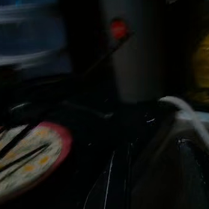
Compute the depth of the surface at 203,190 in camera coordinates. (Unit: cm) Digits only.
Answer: 7.1
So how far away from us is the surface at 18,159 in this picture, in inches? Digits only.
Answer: 14.5
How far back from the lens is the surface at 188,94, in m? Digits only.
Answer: 0.509
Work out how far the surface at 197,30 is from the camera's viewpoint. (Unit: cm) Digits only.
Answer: 44.8
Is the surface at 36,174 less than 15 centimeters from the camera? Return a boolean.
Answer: false
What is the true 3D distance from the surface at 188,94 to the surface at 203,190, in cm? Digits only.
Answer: 46.7
